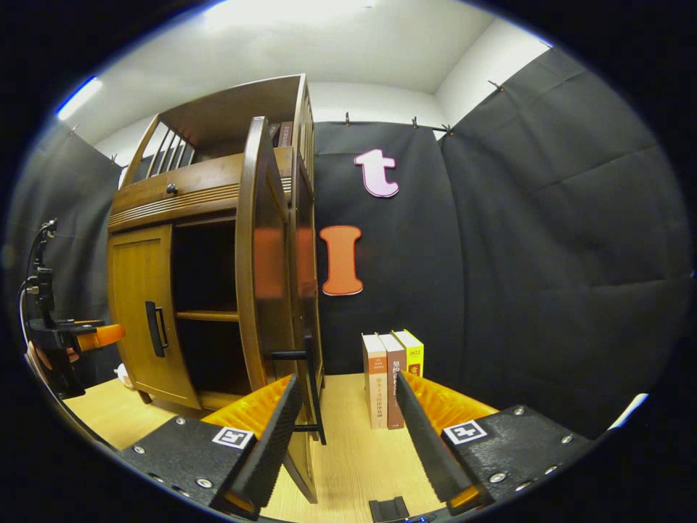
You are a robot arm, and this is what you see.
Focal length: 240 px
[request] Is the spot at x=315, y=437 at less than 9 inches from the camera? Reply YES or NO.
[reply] NO
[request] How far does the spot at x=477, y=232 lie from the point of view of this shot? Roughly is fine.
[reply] 36 inches
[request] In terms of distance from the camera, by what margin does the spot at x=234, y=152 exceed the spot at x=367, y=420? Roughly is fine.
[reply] 12 inches
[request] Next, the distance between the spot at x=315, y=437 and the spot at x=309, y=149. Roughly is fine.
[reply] 39 inches
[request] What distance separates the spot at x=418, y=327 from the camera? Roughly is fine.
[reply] 37 inches
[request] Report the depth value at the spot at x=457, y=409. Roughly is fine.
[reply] 3 inches
